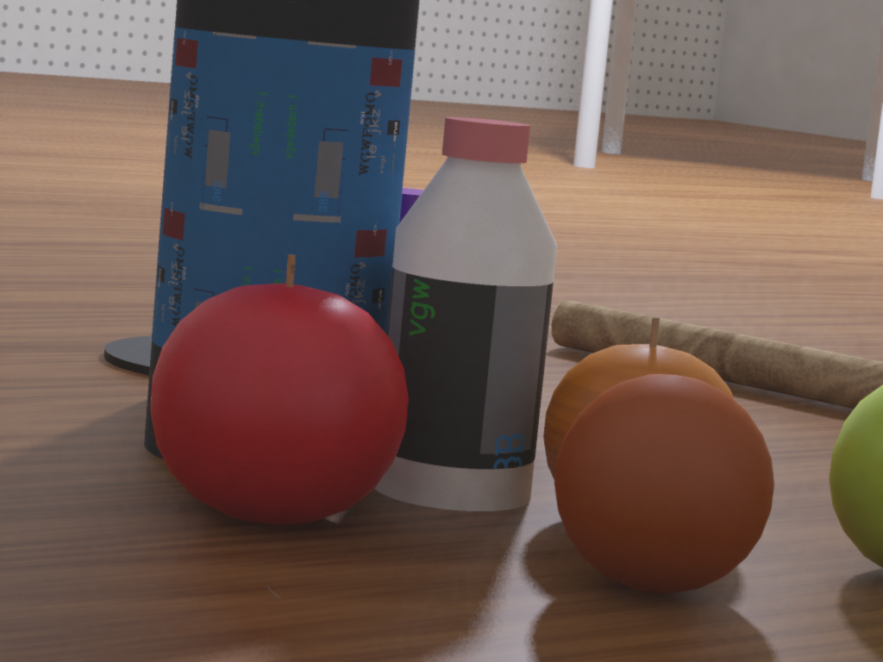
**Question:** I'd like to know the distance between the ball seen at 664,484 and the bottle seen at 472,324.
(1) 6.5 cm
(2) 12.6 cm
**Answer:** (2)

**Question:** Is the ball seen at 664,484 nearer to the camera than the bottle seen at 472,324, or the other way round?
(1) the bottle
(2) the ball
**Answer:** (2)

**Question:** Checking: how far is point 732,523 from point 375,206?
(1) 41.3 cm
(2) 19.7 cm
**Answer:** (2)

